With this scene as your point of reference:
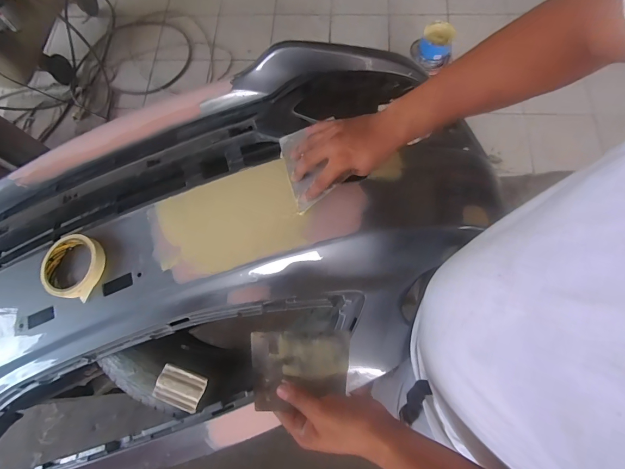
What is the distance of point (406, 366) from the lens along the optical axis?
1.750ft

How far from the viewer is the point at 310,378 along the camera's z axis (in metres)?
0.405

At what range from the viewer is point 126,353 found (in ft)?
1.786

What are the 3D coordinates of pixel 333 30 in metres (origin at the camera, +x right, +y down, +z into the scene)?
(0.124, -1.193, 2.021)

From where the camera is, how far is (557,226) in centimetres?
24.8

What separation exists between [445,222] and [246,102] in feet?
1.374

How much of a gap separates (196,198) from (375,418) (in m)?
0.400

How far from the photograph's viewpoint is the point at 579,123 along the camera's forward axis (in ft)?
4.968

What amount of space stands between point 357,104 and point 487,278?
49.4cm

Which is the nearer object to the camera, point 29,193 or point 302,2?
point 29,193

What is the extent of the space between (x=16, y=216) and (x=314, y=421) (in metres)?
0.652

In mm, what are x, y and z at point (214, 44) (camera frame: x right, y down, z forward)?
(-535, -1038, 1884)

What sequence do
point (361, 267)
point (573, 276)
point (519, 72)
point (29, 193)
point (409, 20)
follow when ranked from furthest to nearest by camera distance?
point (409, 20) > point (29, 193) > point (361, 267) > point (519, 72) > point (573, 276)

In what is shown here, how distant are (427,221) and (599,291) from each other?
0.358m

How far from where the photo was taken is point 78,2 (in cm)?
197.7

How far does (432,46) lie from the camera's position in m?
1.461

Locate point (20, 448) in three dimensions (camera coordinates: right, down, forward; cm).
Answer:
(-111.1, 81.4, 131.3)

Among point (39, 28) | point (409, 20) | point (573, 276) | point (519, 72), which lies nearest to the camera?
point (573, 276)

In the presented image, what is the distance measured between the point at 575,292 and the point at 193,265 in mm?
448

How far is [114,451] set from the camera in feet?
1.712

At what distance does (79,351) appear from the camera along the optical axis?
1.741 ft

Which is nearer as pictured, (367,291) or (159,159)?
(367,291)

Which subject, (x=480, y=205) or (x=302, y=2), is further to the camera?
(x=302, y=2)
